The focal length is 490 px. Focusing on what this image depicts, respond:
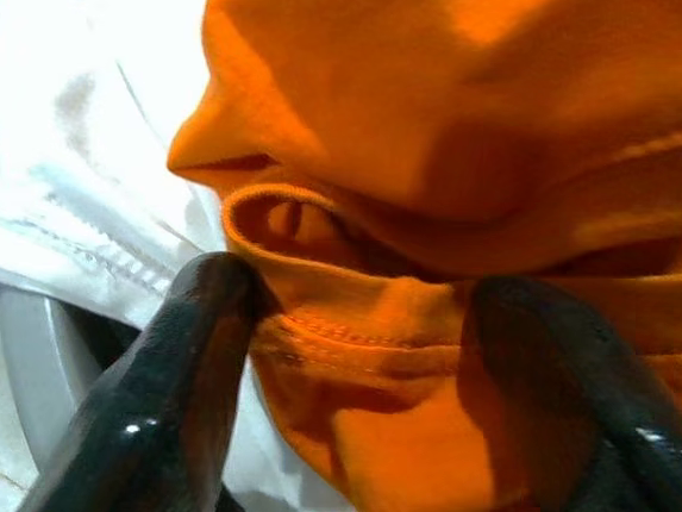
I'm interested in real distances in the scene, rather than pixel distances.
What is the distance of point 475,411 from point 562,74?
65mm

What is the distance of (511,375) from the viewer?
8.6 centimetres

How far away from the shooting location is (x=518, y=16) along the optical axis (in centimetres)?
7.0

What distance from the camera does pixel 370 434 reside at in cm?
9.9

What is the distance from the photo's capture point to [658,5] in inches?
2.66

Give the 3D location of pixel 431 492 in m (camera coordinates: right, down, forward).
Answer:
(0.017, 0.046, 0.092)

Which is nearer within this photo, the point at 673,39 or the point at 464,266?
the point at 673,39

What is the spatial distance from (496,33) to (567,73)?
0.01 meters

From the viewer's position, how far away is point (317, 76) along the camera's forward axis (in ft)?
0.27

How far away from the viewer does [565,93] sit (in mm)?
76

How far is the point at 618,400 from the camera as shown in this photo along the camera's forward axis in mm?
62

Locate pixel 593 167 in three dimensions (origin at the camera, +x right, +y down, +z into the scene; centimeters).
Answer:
(4.4, -1.5, 8.3)

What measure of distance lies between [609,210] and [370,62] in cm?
4.9

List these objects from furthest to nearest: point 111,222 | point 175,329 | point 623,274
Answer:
point 111,222
point 623,274
point 175,329

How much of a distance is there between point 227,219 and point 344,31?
0.132 ft

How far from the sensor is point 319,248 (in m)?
0.10

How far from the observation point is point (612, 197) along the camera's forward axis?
0.276ft

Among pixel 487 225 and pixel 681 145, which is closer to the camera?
pixel 681 145

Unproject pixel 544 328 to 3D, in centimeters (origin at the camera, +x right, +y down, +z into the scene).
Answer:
(3.2, 1.1, 7.6)

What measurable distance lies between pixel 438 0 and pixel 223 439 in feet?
0.25

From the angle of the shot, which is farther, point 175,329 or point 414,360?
point 414,360

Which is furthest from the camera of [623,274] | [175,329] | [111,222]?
[111,222]

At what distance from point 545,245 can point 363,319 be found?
0.125ft
